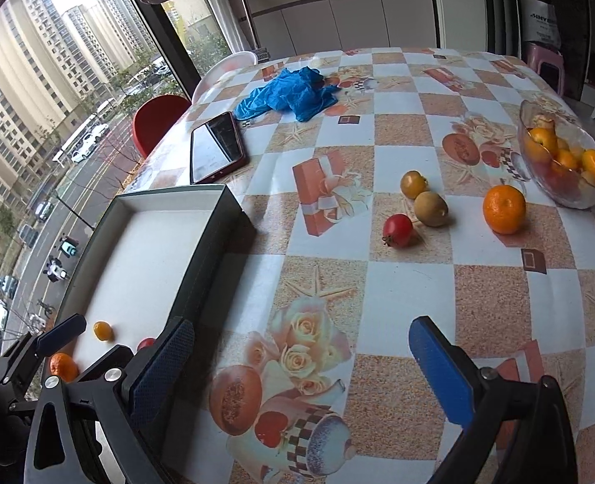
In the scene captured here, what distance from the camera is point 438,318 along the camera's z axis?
0.142 meters

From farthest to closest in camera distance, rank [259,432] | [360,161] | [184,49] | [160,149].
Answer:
[184,49] → [160,149] → [360,161] → [259,432]

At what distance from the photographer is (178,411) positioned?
15.2 centimetres

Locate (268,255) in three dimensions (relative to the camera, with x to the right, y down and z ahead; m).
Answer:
(-0.024, 0.011, 0.207)

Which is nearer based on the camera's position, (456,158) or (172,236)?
(456,158)

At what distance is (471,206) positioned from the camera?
0.176 meters

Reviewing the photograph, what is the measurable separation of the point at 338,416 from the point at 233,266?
0.142 metres

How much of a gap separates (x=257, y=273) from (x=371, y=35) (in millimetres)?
1557

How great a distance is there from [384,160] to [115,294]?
1.051 feet

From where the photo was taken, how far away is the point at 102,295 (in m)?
0.239

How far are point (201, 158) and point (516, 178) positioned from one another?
0.370 m

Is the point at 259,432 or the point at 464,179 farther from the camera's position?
the point at 464,179

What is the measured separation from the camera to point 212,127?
14.05 inches

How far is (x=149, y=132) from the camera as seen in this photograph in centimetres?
78.6

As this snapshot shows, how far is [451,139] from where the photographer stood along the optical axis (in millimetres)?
222

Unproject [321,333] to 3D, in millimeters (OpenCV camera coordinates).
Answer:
(16, 60, 162)

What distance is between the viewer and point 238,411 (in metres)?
0.145

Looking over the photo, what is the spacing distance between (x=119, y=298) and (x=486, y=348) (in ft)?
1.091

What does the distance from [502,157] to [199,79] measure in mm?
1439

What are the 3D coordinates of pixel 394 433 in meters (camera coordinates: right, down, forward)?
(0.057, 0.112, 0.112)

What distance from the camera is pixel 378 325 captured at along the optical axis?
15.3 cm

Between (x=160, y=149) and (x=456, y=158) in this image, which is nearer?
(x=456, y=158)

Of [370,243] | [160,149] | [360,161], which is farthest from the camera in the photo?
[160,149]
